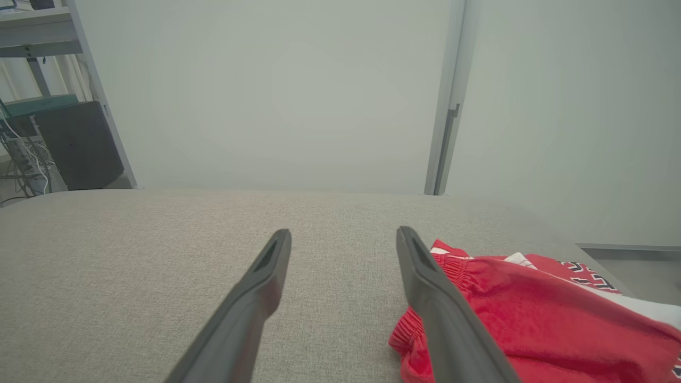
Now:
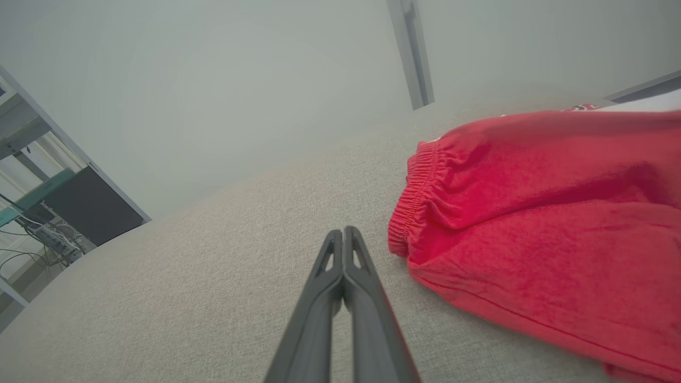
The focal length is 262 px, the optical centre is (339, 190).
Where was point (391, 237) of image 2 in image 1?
[397, 333]
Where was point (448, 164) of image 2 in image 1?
[470, 287]
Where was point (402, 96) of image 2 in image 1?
[418, 172]
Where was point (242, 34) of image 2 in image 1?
[304, 61]
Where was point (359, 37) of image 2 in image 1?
[402, 108]
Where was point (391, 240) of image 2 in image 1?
[396, 335]
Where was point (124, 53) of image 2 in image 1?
[190, 28]
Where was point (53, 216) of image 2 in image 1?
[35, 133]
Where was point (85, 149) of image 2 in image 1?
[107, 92]
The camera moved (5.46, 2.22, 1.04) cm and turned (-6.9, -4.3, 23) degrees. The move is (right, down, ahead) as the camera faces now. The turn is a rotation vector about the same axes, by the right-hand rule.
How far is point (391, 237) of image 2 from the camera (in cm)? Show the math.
Same point in image 1: (397, 333)
Lens distortion: small
Corrected for the turn = (397, 333) rotated by (6.9, 4.3, -23) degrees = (458, 262)
Parallax in x = 458 − 391 = 67 px
Pixels from centre = 458 − 339 = 119 px
Depth = (focal length × move right − pixels from centre × move ahead) / parallax = (262 × 5.46 − 119 × 1.04) / 67 = (1430.52 − 123.76) / 67 = 1306.76 / 67 = 19.5 cm
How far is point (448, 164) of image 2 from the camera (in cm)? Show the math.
Same point in image 1: (470, 287)
Lens distortion: small
Corrected for the turn = (470, 287) rotated by (6.9, 4.3, -23) degrees = (514, 194)
Parallax in x = 514 − 448 = 66 px
Pixels from centre = 514 − 339 = 175 px
Depth = (focal length × move right − pixels from centre × move ahead) / parallax = (262 × 5.46 − 175 × 1.04) / 66 = (1430.52 − 182) / 66 = 1248.52 / 66 = 18.9 cm
